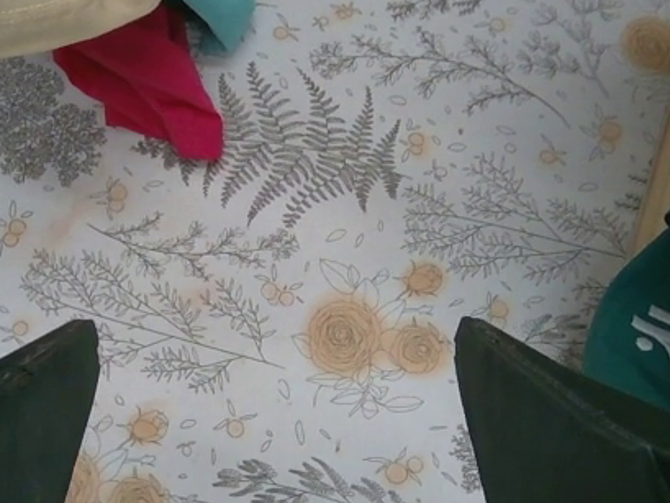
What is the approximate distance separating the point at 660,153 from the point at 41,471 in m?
0.387

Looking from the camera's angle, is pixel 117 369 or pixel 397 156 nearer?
pixel 117 369

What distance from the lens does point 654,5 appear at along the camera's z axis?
0.420 m

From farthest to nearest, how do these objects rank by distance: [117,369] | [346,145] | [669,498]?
[346,145]
[117,369]
[669,498]

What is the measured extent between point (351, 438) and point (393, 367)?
45mm

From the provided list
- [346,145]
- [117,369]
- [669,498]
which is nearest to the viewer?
[669,498]

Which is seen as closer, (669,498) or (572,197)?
(669,498)

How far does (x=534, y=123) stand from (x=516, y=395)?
1.026ft

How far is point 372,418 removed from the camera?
352mm

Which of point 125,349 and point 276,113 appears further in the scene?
point 276,113

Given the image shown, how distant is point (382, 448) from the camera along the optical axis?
35.0 centimetres

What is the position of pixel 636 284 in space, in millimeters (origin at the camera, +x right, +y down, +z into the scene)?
(146, 16, 325)

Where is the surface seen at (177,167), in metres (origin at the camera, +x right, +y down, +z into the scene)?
(-0.093, -0.049, 0.372)

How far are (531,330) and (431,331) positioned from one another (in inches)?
2.22

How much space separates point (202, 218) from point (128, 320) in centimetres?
7.1

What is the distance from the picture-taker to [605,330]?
1.051 ft

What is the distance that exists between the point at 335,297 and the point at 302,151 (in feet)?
0.290

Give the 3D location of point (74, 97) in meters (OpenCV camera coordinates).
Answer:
(-0.157, -0.093, 0.375)

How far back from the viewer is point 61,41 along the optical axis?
0.737ft

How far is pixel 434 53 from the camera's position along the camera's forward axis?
15.77 inches

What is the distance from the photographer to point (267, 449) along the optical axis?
1.128ft

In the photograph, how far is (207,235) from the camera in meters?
0.365

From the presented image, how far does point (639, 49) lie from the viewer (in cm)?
41.2
